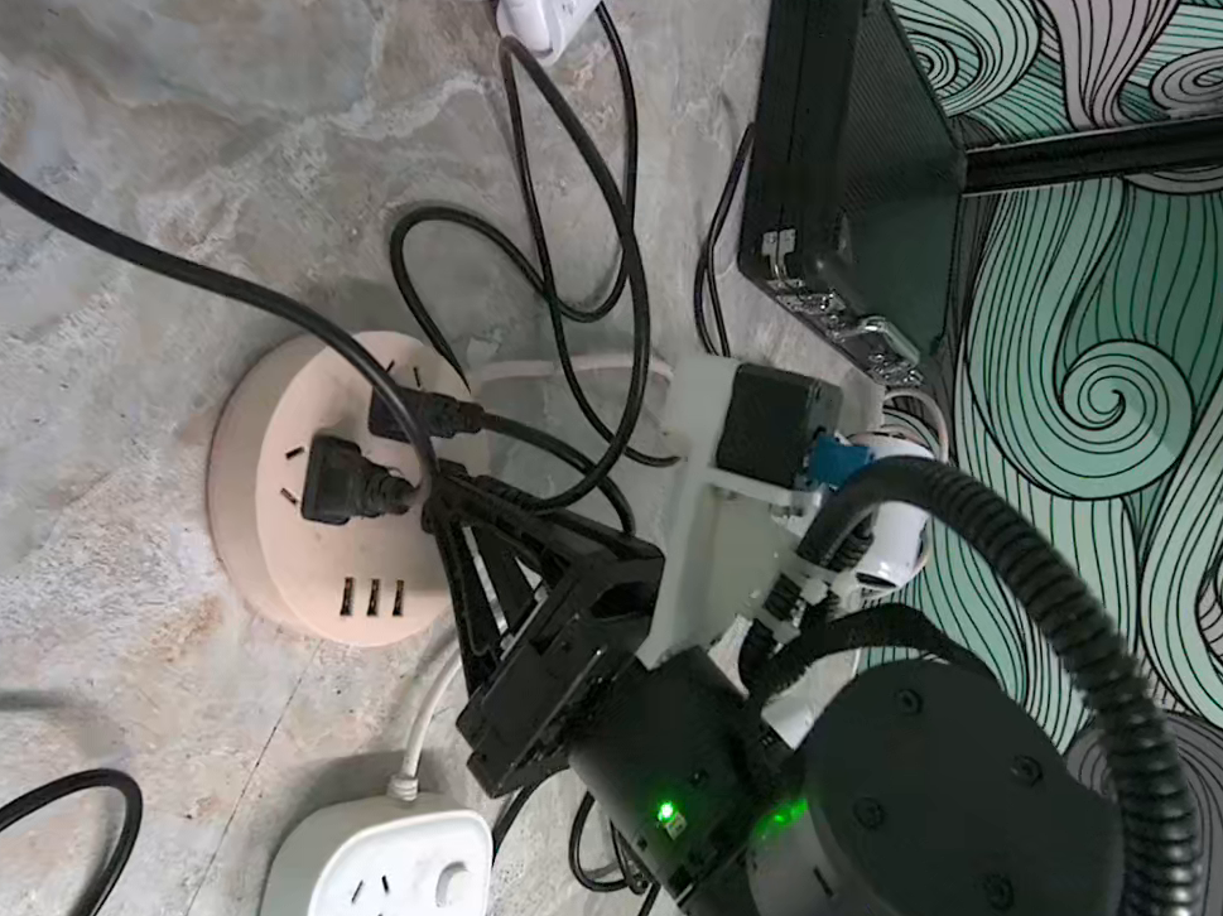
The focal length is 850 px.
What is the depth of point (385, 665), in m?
0.354
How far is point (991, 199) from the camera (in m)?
0.850
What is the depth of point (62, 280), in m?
0.247
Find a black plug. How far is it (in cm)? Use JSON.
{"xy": [354, 490], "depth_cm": 29.8}
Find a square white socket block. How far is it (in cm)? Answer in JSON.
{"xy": [379, 878], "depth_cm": 32.1}
